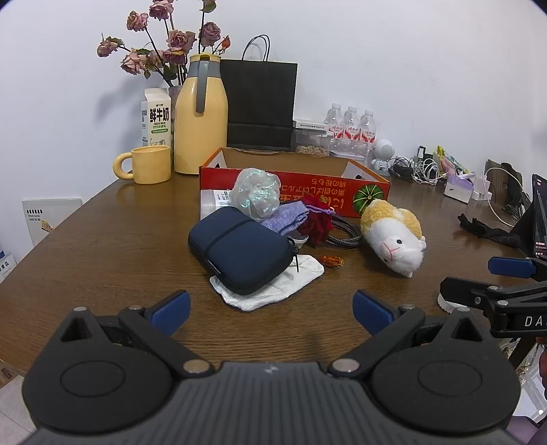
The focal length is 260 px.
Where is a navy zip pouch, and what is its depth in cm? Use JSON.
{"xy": [239, 249], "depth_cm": 21.9}
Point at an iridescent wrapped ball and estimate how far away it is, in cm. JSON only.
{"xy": [254, 193], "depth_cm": 27.2}
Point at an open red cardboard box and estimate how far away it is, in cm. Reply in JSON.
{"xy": [342, 191], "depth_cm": 39.0}
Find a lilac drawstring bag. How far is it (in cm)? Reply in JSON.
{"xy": [285, 217], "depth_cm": 27.3}
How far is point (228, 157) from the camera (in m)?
0.58
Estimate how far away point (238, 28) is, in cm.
64.6
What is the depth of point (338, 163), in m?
0.59
